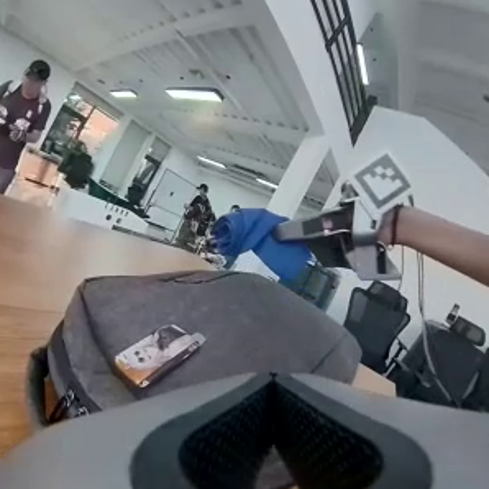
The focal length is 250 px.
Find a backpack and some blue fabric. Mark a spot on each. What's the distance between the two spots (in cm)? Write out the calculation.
Backpack: at (256, 327), depth: about 26.6 cm
Blue fabric: at (242, 232), depth: about 35.7 cm
Difference in the image plane: about 11.4 cm
Depth difference = 35.7 - 26.6 = 9.1 cm
Total distance = sqrt(difference in the image plane^2 + depth difference^2) = sqrt(11.4^2 + 9.1^2) = 14.6 cm
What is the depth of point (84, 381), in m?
0.15
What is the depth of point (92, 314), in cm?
19.8
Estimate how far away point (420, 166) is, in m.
2.85
